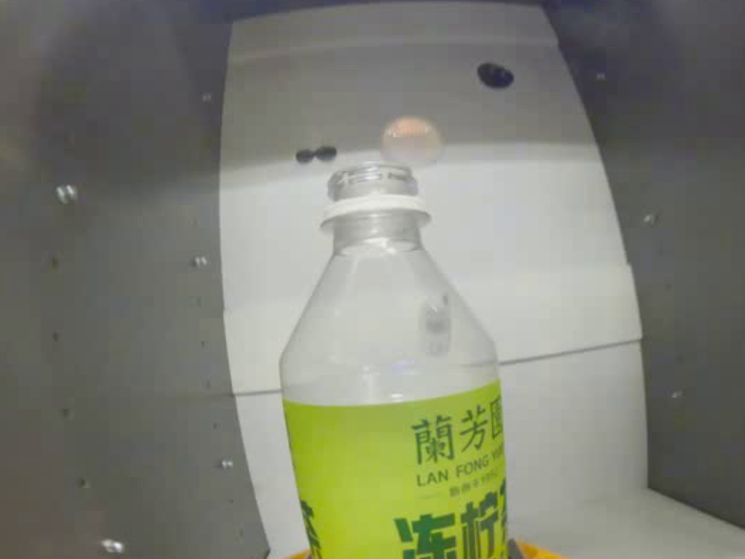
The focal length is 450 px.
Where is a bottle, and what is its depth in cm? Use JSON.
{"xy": [393, 394], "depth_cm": 9.5}
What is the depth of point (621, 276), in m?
0.363
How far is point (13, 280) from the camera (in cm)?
10.7
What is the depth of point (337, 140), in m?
0.365
